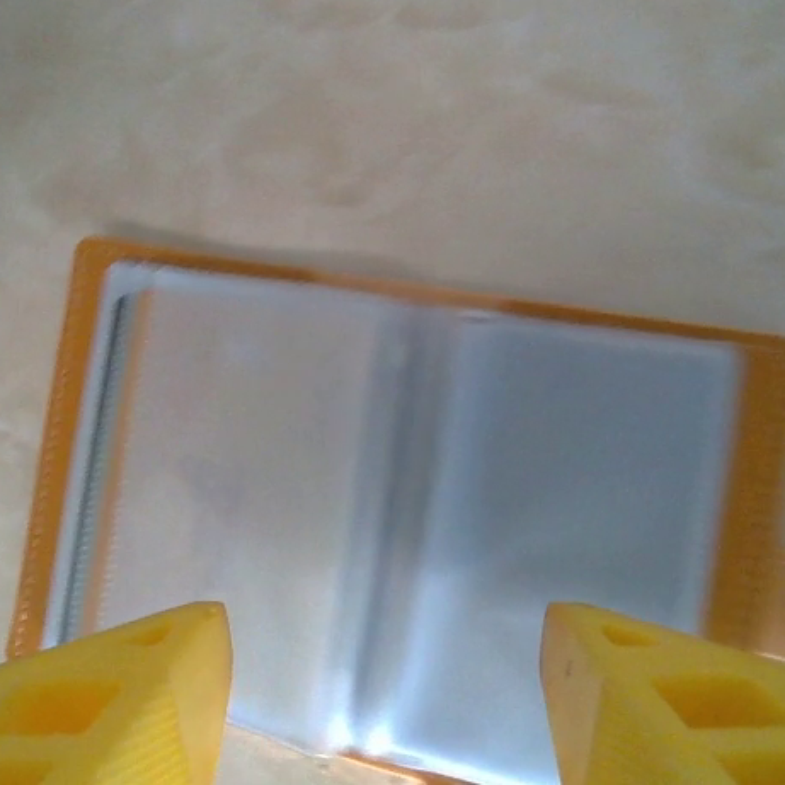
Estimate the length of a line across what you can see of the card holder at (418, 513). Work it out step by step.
True size ≈ 15.9 cm
Opposite edges: (40, 474), (762, 583)
Apparent size = √((762 − 40)² + (583 − 474)²) = 730 px
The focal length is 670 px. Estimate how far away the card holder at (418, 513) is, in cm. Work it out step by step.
Distance = focal length × true size ÷ apparent size = 670 × 15.9 ÷ 730 = 14.6 cm
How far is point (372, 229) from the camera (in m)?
0.152
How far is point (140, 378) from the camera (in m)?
0.149
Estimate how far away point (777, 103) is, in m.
0.136
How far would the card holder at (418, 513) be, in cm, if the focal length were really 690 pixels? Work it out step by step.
Distance = focal length × true size ÷ apparent size = 690 × 15.9 ÷ 730 = 15.0 cm
